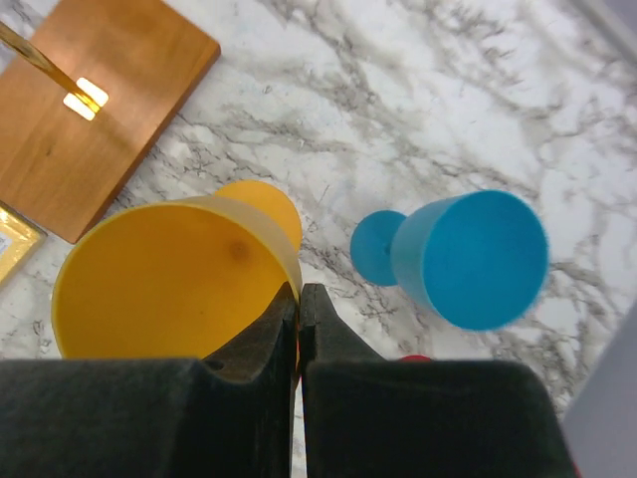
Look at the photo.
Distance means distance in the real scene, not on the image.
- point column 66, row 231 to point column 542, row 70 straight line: 49.2 centimetres
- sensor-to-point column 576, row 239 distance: 42.7 centimetres
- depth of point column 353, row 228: 38.3 centimetres
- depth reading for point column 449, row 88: 39.9 centimetres
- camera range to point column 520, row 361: 41.7 centimetres
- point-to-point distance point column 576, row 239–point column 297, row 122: 32.8 centimetres
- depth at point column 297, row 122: 37.2 centimetres
